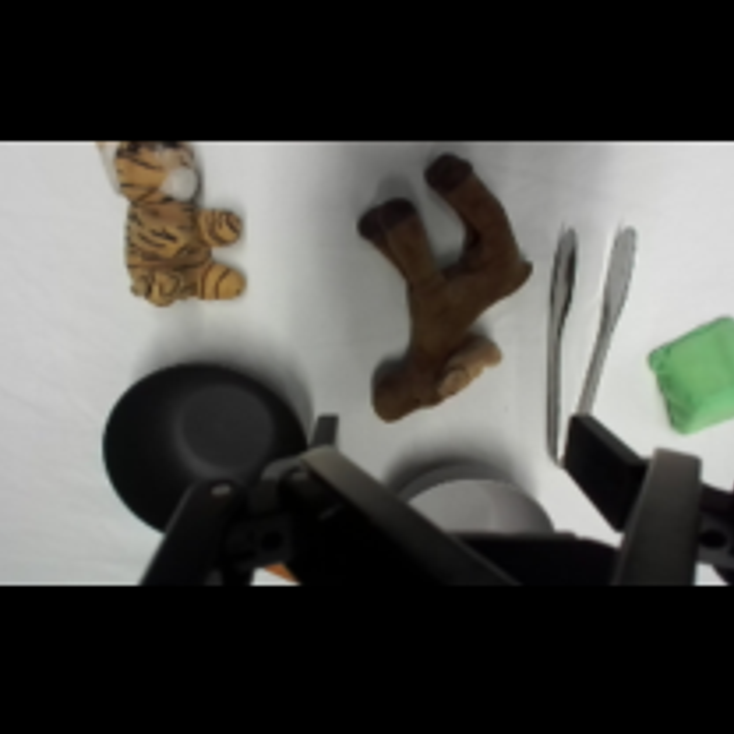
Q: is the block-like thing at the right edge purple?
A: No, it's green.
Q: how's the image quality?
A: Soft and a bit blurry, evenly lit
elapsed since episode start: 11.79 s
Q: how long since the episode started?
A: It's been 11.79 s since the episode started.
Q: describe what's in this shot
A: A dark gripper hangs over a white surface with two plush toys, a couple of bowls, metal tongs and a green item at the right edge.
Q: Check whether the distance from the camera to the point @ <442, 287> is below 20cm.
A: No
